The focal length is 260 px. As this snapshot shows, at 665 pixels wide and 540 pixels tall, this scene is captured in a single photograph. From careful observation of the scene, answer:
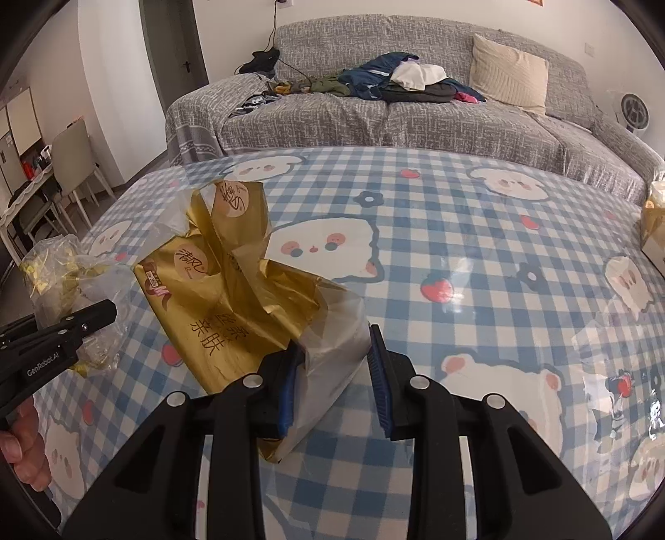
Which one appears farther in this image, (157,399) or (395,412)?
(157,399)

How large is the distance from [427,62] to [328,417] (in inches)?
55.91

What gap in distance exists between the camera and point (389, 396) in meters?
0.07

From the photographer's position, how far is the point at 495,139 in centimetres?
64.4

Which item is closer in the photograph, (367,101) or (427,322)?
(427,322)

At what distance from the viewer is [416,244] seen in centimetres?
19.6

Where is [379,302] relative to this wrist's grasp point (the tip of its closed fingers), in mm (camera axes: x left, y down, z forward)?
(-25, -16, 35)

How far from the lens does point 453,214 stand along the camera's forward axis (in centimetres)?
21.8

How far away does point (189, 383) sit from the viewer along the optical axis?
0.13m

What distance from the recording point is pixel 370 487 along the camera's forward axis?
0.09m

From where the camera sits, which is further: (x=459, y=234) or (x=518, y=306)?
(x=459, y=234)

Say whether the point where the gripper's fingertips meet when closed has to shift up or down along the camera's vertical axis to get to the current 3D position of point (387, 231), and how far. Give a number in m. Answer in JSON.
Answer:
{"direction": "up", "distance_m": 0.069}

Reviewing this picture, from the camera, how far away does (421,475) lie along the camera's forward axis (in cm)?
4.1

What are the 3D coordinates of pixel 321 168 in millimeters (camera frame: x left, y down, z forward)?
(21, -124, 296)

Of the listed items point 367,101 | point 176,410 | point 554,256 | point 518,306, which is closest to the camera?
point 176,410

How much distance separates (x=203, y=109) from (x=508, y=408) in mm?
1112

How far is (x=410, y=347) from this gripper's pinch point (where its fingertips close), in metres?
0.04

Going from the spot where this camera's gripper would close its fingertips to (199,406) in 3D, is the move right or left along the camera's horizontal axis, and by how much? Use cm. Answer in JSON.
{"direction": "left", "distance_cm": 4.7}

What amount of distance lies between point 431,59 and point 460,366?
1.39 metres

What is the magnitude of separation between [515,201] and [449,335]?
19.4 centimetres

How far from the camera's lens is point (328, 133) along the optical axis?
0.76m

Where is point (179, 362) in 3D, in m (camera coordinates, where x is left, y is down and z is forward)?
(0.110, 0.063, 0.144)

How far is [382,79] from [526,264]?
0.95 m

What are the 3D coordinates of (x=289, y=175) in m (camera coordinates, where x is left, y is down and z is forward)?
(0.060, -0.115, 0.293)

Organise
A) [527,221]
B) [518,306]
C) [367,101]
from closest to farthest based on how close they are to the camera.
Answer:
1. [518,306]
2. [527,221]
3. [367,101]

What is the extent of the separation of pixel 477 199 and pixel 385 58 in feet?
3.23

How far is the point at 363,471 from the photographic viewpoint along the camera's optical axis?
0.10 m
